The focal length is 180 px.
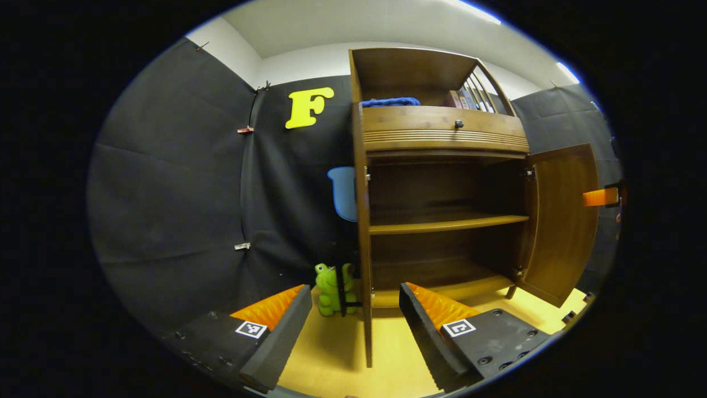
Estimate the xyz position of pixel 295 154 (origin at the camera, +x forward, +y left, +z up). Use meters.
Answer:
(0.907, 0.308, 0.272)

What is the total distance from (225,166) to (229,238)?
40.6cm

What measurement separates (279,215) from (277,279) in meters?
0.449

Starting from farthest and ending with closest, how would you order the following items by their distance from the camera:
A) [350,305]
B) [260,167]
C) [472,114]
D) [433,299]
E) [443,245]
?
[260,167] → [443,245] → [350,305] → [472,114] → [433,299]

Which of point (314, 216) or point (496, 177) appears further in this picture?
point (314, 216)

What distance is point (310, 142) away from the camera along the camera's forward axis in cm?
90.1

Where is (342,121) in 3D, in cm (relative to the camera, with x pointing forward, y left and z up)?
(89.2, 5.8, 47.4)

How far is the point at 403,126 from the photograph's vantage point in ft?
1.436

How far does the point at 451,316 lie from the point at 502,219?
0.500 meters

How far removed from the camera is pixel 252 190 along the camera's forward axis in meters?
0.882

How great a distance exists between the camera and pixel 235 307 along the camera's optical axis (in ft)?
2.072

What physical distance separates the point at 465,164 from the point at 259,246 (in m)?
1.169

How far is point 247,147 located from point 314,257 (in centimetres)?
79.8

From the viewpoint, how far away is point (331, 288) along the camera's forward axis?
0.555 m

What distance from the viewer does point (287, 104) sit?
90.6cm

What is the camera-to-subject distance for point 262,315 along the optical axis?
0.080 m

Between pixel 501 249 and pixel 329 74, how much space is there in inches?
58.30

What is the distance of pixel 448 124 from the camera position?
0.416 m

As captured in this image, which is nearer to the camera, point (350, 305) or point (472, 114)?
point (472, 114)

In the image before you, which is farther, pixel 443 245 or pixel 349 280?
pixel 443 245

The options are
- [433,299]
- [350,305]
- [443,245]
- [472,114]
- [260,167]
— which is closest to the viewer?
[433,299]

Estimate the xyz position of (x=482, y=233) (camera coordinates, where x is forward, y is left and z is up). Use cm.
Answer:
(72.1, -64.7, -19.1)

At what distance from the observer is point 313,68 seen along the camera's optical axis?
939mm
